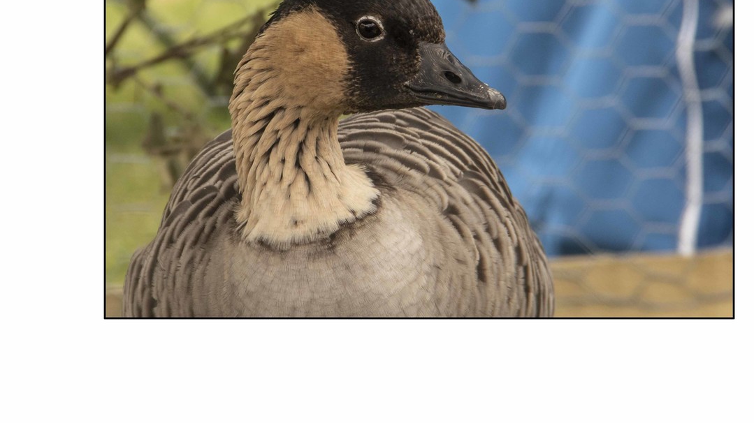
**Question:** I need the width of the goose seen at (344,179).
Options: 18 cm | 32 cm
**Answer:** 18 cm

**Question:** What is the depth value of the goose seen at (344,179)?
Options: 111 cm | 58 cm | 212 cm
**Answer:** 58 cm

